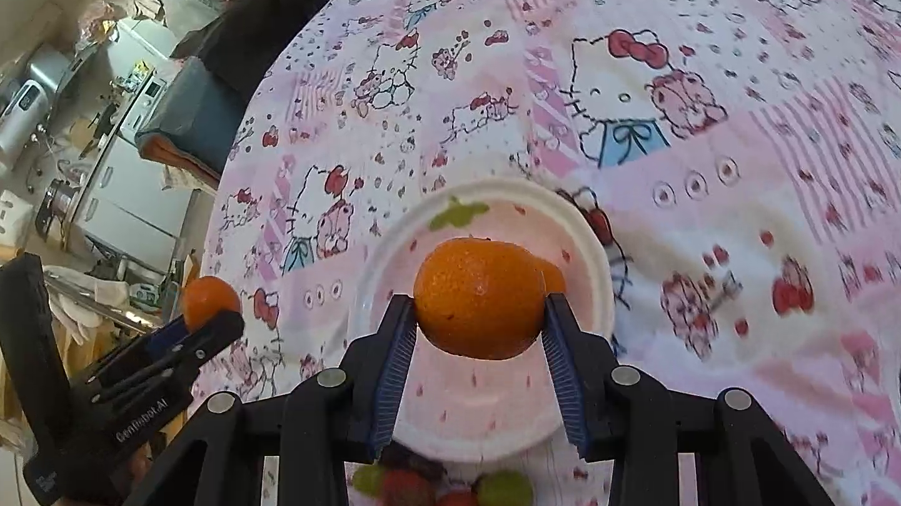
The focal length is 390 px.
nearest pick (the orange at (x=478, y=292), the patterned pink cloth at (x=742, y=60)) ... the orange
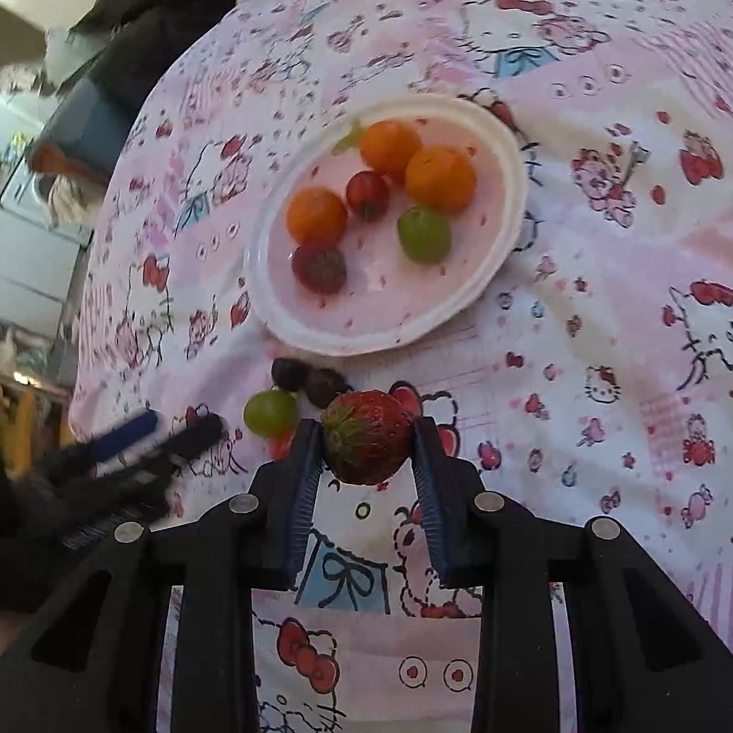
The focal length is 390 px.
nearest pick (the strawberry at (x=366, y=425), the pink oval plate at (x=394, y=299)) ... the strawberry
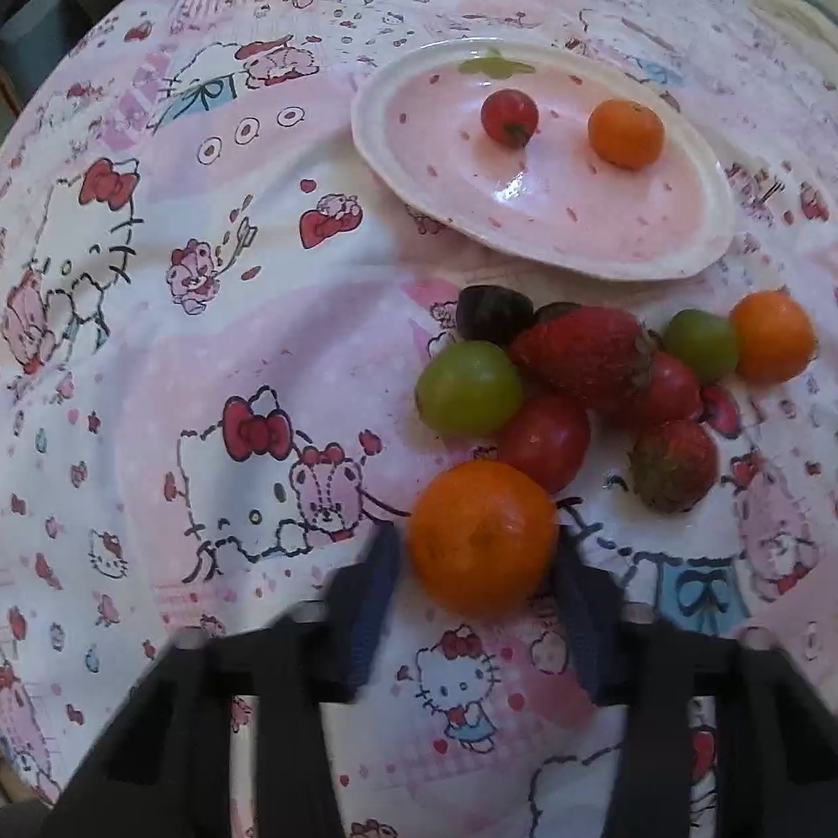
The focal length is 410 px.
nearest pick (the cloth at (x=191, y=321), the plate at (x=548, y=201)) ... the cloth
